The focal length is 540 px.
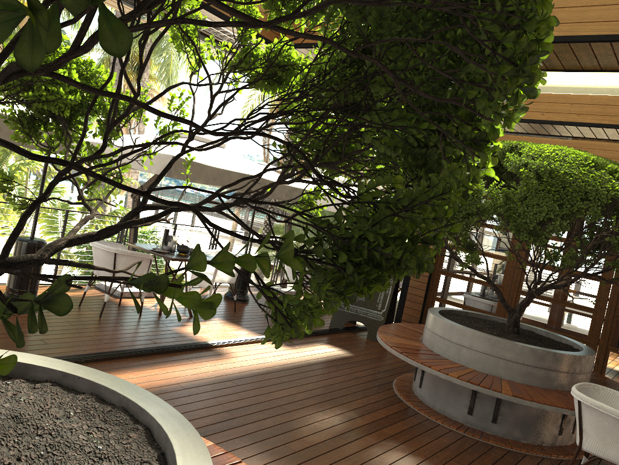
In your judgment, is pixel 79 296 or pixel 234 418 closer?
pixel 234 418

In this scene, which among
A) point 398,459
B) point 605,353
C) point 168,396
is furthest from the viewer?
point 605,353

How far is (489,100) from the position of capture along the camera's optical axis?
102cm

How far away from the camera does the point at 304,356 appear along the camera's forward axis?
600 cm

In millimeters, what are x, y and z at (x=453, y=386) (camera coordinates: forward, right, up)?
(4939, 1323, -1512)

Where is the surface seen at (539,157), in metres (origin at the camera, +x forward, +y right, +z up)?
(4.42, 1.90, 0.54)

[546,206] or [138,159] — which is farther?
[138,159]

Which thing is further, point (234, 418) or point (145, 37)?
point (234, 418)

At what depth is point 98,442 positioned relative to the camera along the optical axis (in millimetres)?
1629

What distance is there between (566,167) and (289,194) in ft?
10.8

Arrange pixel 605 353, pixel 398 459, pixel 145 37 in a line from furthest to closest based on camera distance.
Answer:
pixel 605 353 → pixel 398 459 → pixel 145 37

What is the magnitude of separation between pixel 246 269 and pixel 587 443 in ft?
13.1

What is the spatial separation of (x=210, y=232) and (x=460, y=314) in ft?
18.4

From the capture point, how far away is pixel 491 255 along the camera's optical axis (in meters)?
8.45

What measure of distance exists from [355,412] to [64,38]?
11.9 feet

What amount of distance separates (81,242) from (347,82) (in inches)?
38.2

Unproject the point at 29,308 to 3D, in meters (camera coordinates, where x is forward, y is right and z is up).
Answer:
(0.39, -0.21, -0.06)

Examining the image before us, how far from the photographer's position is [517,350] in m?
4.68

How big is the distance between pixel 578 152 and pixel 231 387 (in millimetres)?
3594

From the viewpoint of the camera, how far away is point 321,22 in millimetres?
1841

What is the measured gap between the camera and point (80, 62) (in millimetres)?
2409

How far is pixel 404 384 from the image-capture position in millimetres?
5662

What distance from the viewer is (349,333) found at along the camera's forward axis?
769 cm
